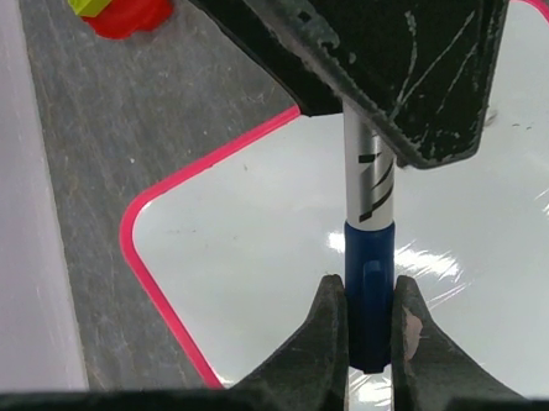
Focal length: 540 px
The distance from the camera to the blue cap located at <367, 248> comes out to 11.0 cm.
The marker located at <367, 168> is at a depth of 10.2 cm.
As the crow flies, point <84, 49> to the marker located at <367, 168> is 51.9 cm.
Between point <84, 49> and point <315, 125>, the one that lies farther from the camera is point <84, 49>.
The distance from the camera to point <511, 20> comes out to 30.0 cm.
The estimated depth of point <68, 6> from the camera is 56.2 cm.
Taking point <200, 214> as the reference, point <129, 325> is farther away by 33.1 cm.
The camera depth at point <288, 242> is 27.5 cm.
